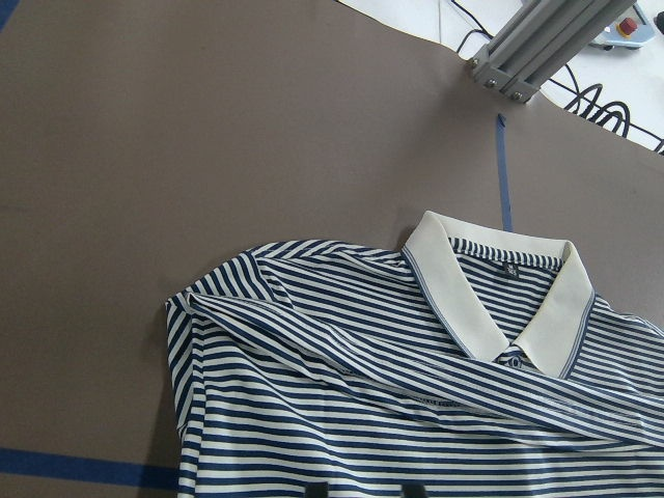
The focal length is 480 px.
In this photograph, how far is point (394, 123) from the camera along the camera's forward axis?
410mm

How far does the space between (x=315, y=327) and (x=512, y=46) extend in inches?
12.74

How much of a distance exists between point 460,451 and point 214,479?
15.4cm

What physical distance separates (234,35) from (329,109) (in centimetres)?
9.2

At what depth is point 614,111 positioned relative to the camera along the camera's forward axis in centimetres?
63.1

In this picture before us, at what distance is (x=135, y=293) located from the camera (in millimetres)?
269

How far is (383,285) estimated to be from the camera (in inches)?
13.21

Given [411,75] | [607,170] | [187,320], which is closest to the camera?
[187,320]

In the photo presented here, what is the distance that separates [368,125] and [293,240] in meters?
0.134

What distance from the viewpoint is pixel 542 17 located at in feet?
1.339

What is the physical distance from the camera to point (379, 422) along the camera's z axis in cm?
29.1

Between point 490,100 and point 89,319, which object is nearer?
point 89,319

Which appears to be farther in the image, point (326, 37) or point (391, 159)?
point (326, 37)

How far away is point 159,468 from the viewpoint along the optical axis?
240 millimetres

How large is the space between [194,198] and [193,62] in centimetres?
11.2

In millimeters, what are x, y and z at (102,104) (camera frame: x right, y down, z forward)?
(-146, -94, 306)

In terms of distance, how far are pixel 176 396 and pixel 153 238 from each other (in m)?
0.093

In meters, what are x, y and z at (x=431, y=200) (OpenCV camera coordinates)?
(0.080, -0.042, 0.391)

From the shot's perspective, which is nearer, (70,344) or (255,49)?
(70,344)

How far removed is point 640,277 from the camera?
1.529ft

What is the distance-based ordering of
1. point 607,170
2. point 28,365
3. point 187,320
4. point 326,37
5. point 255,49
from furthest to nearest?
point 607,170, point 326,37, point 255,49, point 187,320, point 28,365

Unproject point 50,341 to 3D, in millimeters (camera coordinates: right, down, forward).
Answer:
(-142, 45, 242)

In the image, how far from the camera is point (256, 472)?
251 mm
